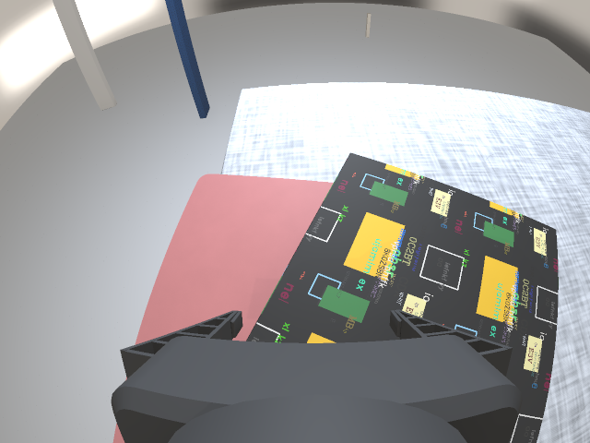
Distance of the point at <109, 423> from camera < 390 millimeters? (Y/N)
Answer:
N
How far does the camera sit from the box at <423, 272>?
Answer:
It's roughly 187 millimeters from the lens.
Depth estimate for the point at <368, 101>, please.
Answer:
Approximately 359 millimeters.
